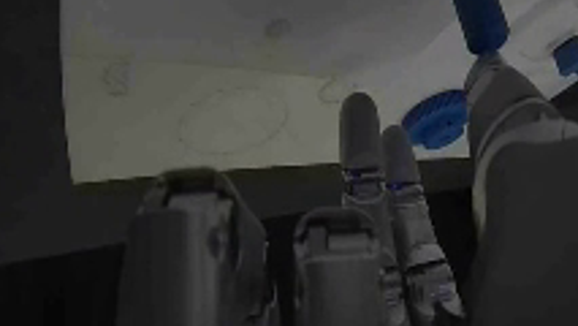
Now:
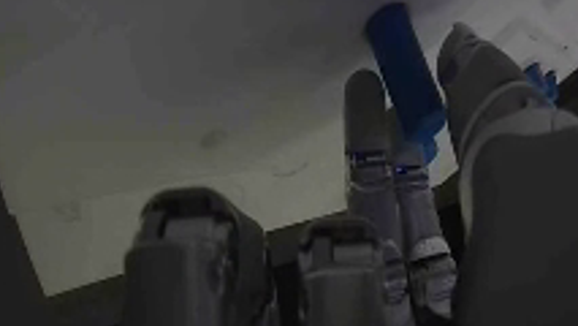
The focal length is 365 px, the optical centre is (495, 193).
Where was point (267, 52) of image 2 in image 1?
out of view
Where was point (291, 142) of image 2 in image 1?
[347, 56]
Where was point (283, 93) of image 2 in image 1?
out of view
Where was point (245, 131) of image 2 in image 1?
[309, 29]
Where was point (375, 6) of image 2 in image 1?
out of view
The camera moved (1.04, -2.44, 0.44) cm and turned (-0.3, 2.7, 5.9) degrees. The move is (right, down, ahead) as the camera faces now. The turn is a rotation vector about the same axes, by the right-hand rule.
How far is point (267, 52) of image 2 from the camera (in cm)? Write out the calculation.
In image 1: out of view, so can't triangulate
Estimated depth ≈ 9.3 cm
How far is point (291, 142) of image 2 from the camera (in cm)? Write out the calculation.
In image 1: (347, 56)
Lens distortion: too large to triangulate
Estimated depth ≈ 14.1 cm
